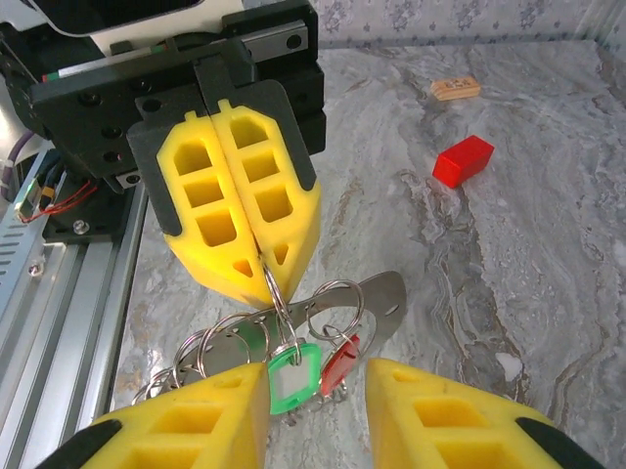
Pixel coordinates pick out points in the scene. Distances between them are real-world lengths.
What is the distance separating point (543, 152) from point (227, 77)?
0.45m

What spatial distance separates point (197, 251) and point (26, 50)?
282mm

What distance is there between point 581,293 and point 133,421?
37.4cm

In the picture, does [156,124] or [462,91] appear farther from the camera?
[462,91]

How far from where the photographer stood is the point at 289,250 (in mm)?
117

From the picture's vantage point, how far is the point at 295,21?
144mm

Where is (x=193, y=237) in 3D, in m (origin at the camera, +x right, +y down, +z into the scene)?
(-0.036, 0.001, 0.112)

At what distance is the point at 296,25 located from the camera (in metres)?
0.14

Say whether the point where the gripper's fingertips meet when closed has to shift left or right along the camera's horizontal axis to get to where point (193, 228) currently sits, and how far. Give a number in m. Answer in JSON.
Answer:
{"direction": "left", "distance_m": 0.037}

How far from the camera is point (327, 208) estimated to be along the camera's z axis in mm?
386

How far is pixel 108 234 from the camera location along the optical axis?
34.8 cm

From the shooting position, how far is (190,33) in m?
0.14

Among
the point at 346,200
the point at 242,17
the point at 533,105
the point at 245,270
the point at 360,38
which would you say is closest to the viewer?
the point at 245,270

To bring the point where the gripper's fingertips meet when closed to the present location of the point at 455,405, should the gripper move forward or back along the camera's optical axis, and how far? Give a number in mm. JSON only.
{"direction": "back", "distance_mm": 22}

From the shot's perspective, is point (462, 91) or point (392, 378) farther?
point (462, 91)

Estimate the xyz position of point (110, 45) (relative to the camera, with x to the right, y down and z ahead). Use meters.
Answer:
(-0.069, -0.064, 0.128)

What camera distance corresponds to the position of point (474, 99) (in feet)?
1.72

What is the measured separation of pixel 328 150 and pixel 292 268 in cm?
34.5

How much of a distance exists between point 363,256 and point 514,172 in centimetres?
21.8

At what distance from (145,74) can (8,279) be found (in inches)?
11.85

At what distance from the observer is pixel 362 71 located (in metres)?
0.56

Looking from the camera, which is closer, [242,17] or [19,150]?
[242,17]

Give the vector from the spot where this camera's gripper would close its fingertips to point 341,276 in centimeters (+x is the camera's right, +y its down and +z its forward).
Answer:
(2.3, 0.1, 24.1)

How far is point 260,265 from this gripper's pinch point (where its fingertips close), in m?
0.04

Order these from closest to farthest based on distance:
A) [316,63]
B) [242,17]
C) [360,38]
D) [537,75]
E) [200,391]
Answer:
[200,391]
[242,17]
[316,63]
[537,75]
[360,38]

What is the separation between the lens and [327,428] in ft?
0.84

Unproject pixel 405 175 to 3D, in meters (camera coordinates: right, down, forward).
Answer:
(0.100, -0.066, 0.421)
